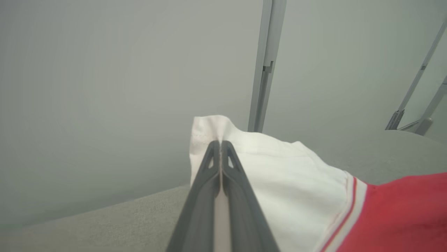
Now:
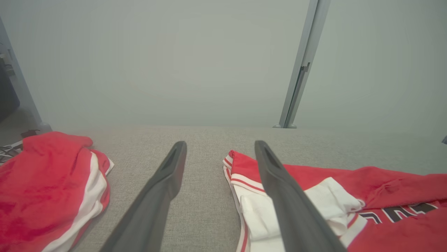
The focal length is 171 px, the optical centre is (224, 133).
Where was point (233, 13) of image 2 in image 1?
out of view
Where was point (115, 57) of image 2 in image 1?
out of view
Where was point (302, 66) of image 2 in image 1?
[264, 66]
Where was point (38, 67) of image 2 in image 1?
out of view
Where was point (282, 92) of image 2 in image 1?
[245, 102]
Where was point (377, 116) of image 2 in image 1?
[341, 109]
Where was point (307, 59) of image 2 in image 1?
[269, 58]
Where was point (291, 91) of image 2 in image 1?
[254, 98]
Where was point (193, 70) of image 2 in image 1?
[106, 94]
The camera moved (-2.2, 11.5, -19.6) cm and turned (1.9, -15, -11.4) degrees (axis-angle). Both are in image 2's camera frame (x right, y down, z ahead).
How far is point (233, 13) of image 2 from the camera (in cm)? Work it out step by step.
Same point in image 1: out of view, so can't triangulate
Depth by eye: about 54.1 cm
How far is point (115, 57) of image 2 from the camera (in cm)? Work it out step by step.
Same point in image 1: out of view, so can't triangulate
Depth by eye: about 55.5 cm
